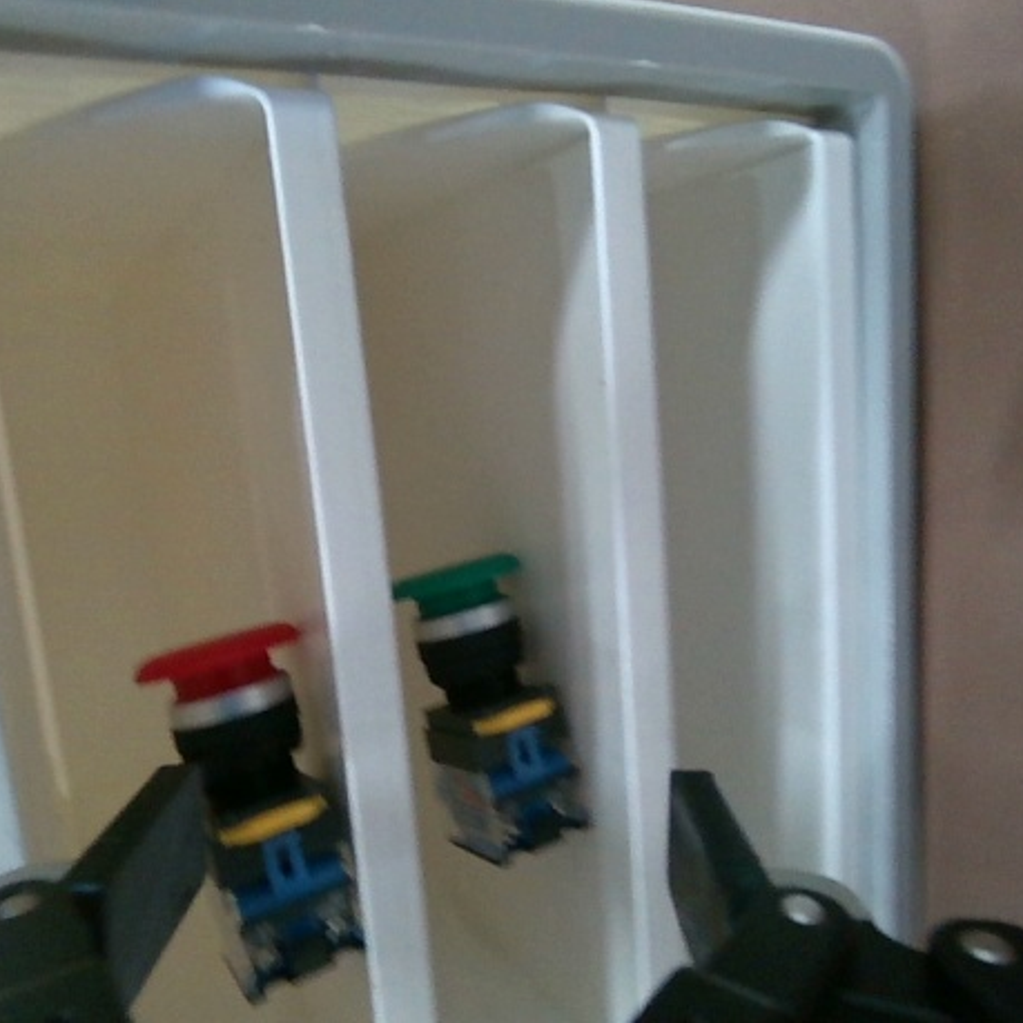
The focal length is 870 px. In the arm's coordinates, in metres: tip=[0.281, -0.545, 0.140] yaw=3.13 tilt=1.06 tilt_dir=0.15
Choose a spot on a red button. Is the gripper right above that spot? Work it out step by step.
Red button: at (241, 734)
Spot straight below the gripper: (889, 668)
Error right in the picture ≈ -0.050 m
Error up in the picture ≈ 0.002 m
Picture right, in the arm's axes = (cos(yaw), sin(yaw)) = (cos(3.13), sin(3.13)) = (-1.000, 0.012)
Picture up, in the arm's axes = (-sin(yaw), cos(yaw)) = (-0.012, -1.000)
Move = error right × picture right + error up × picture up = -0.050 × (-1.000, 0.012) + 0.002 × (-0.012, -1.000) = (0.050, -0.003) m
New position = tip + move = (0.281, -0.545) + (0.050, -0.003) = (0.331, -0.548) m
Length of the move = √(0.050² + (-0.003)²) = 0.050 m
Lined up (within 0.02 m)? 0.050 ≥ 0.02, so no
